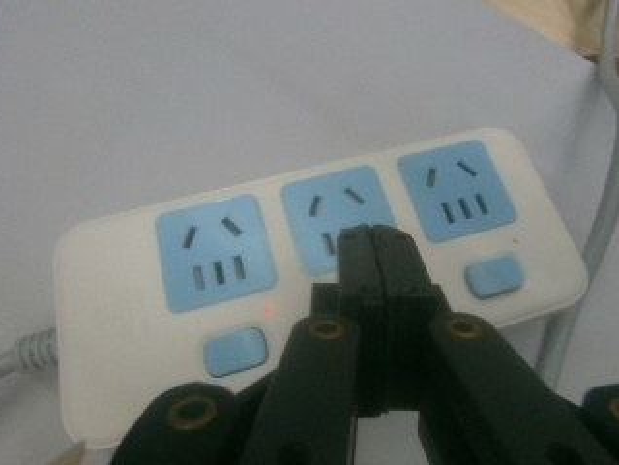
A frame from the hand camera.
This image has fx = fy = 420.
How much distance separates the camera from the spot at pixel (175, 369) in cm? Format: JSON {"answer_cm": 12.4}
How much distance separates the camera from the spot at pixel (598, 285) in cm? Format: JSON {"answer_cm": 16.1}
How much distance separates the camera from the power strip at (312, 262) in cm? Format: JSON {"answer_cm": 13.4}
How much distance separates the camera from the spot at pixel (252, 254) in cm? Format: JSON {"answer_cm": 13.5}
